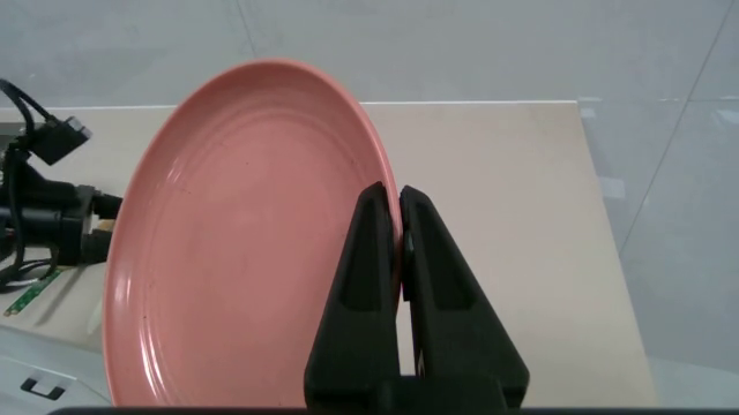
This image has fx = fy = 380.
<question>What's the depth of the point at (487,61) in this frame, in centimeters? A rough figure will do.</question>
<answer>It's about 64 centimeters away.</answer>
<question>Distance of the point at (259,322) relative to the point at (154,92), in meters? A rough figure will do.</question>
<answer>approx 0.98 meters</answer>
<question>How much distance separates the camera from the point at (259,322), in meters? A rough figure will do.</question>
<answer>About 0.16 meters from the camera.</answer>
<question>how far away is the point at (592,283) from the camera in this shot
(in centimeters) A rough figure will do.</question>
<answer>Depth: 37 centimeters.</answer>
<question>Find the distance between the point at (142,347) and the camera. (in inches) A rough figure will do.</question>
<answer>That's 7 inches.</answer>
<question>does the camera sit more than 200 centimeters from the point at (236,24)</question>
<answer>No</answer>
